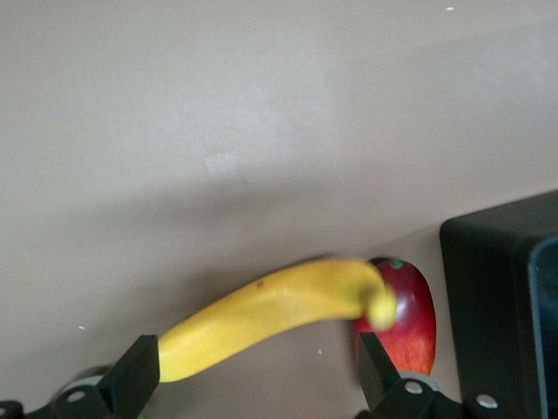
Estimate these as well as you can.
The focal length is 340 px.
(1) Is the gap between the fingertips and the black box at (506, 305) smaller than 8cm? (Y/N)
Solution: N
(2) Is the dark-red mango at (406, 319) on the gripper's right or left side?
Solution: right
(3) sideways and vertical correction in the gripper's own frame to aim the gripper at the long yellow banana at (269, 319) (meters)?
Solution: right by 0.002m; down by 0.021m
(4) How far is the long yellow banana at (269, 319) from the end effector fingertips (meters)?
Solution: 0.082m
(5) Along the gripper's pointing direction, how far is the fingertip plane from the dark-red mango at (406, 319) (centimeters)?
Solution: 7.4cm
